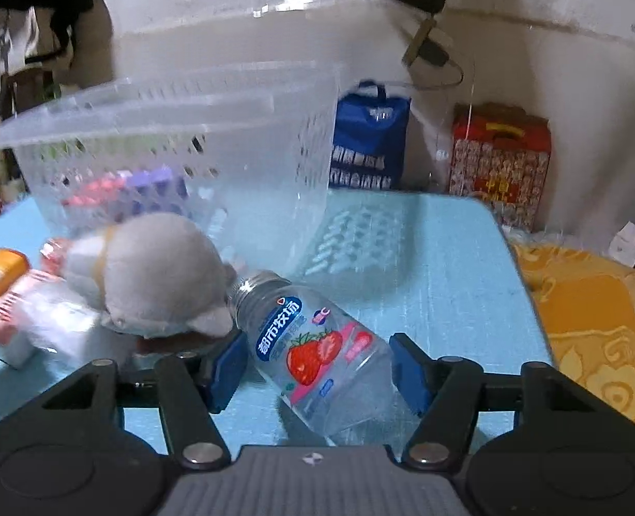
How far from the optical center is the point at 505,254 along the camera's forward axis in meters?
0.277

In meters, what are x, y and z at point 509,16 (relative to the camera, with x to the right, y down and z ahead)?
(0.455, -0.569, 0.698)

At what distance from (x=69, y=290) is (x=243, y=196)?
112 mm

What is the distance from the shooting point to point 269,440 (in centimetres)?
15.9

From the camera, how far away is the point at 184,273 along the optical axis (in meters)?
0.158

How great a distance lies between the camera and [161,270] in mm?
155

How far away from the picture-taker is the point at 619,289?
51.8cm

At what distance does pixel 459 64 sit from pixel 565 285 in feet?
1.855

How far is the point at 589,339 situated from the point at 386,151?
572mm

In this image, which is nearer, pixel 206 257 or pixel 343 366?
pixel 343 366

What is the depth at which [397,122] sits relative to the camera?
79.8 centimetres

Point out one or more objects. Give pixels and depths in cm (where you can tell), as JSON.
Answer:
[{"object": "clear strawberry-label bottle", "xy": [318, 353]}, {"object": "basket", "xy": [168, 146], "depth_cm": 18.9}, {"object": "grey plush toy", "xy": [153, 275], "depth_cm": 15.3}, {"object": "table", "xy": [453, 265], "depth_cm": 26.7}, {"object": "yellow blanket", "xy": [598, 317], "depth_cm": 48.3}]

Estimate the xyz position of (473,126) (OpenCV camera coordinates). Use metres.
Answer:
(0.375, -0.315, 0.835)

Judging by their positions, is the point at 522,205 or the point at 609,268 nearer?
the point at 609,268

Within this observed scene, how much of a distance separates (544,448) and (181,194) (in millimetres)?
211

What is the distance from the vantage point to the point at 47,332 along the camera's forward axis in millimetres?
161

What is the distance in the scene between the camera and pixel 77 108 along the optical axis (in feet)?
1.017

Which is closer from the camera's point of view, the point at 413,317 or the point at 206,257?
the point at 206,257
